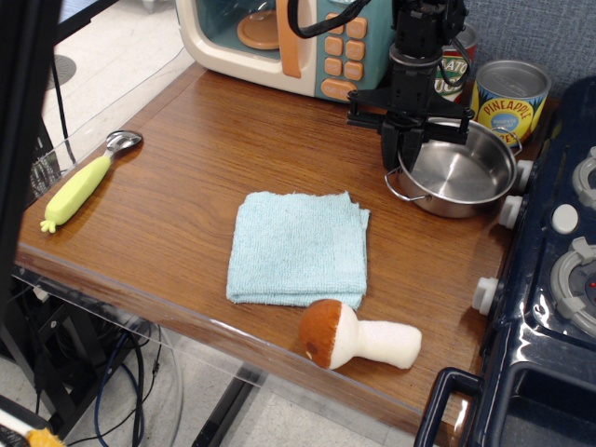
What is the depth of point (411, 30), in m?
0.41
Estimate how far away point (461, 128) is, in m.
0.46
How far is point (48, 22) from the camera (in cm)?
15.4
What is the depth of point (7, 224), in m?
0.17
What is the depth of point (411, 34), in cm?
41.3
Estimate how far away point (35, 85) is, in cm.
15.8
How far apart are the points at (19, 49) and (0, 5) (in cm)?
1.2
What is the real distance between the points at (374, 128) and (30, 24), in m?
0.36
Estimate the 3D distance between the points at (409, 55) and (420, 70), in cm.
1.4
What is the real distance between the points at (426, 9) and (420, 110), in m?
0.08
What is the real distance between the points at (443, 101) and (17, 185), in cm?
36.9
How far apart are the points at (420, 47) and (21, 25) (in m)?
0.32
